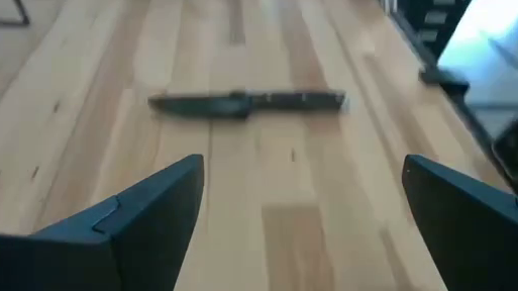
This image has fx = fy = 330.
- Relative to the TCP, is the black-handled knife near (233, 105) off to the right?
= no
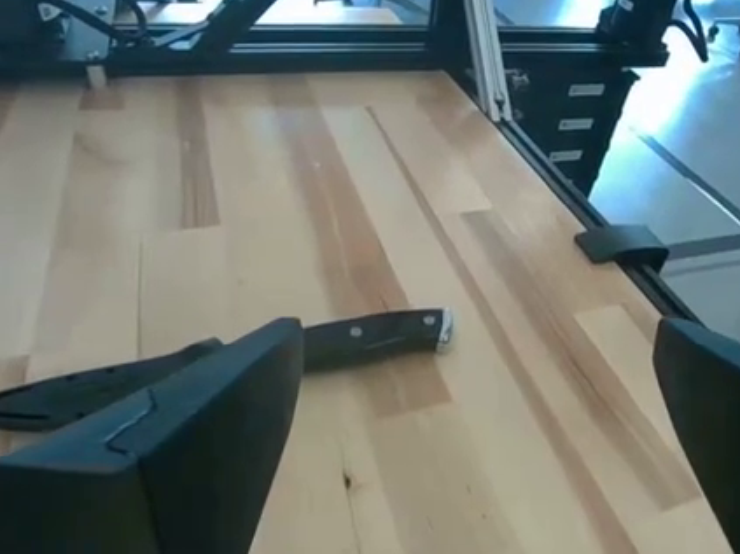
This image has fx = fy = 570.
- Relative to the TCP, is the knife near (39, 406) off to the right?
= no
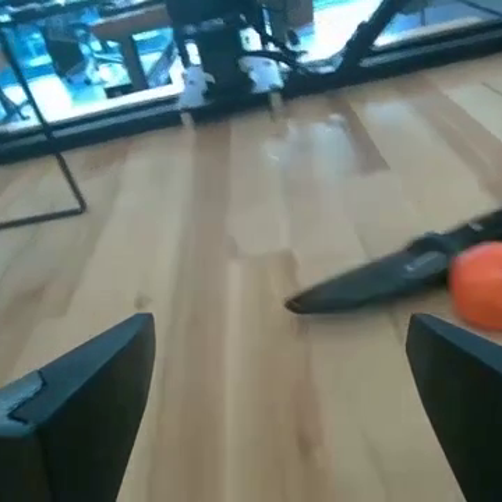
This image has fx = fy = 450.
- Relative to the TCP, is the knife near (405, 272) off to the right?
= yes
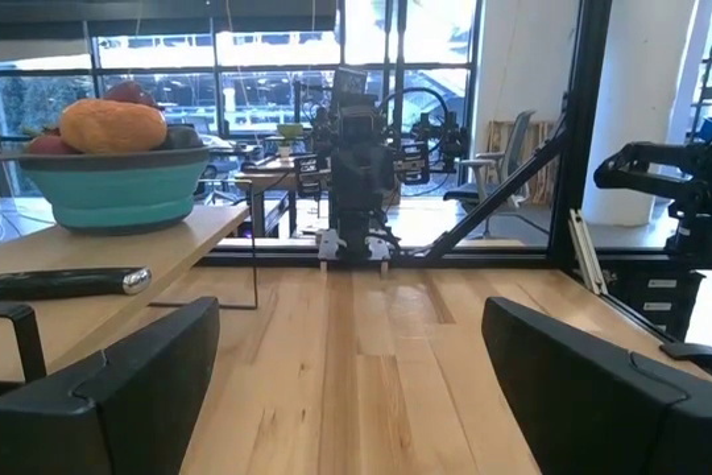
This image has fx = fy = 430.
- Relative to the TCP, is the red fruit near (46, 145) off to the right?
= no
